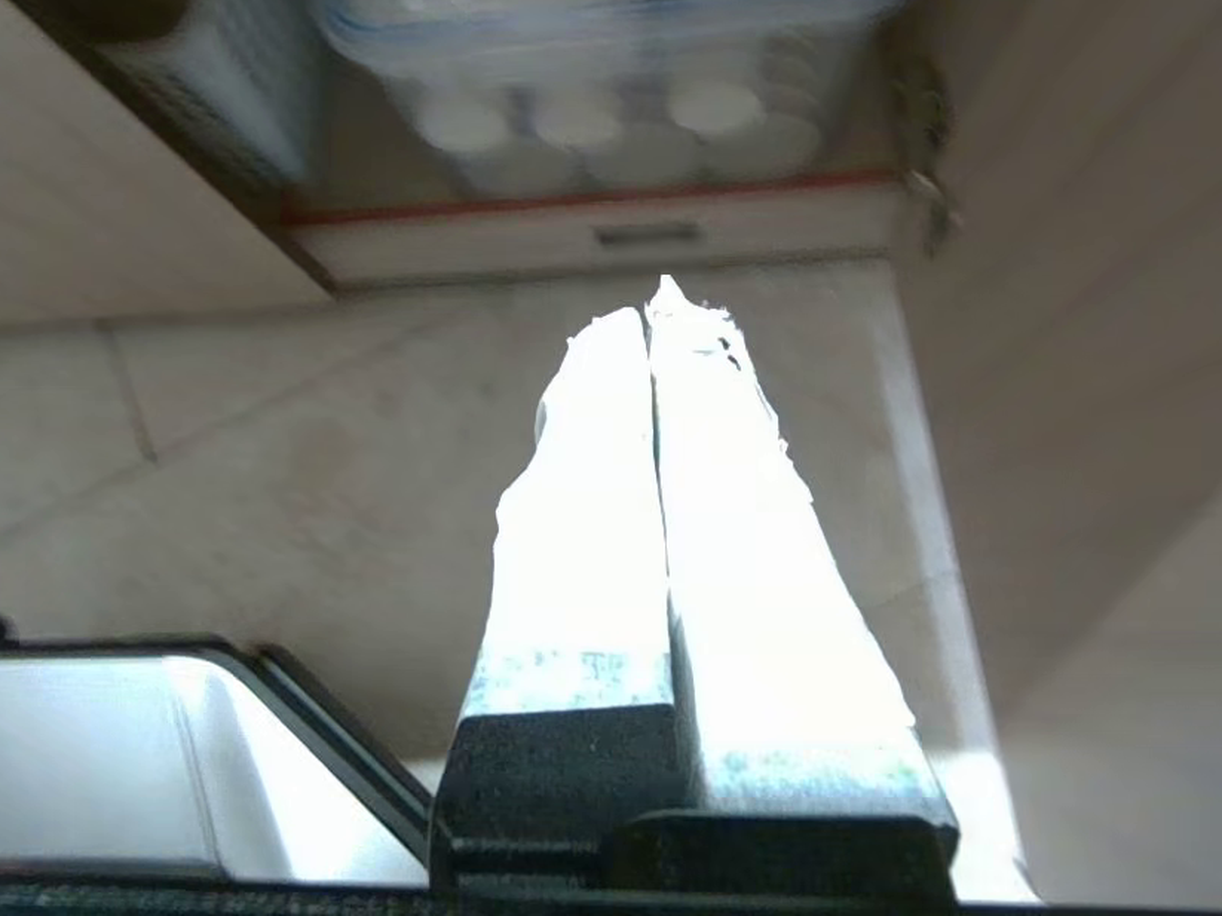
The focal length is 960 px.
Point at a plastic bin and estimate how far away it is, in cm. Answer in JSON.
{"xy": [608, 5], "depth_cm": 46.2}
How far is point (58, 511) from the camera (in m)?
0.762
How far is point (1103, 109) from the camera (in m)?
0.347
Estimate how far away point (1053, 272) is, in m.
0.410
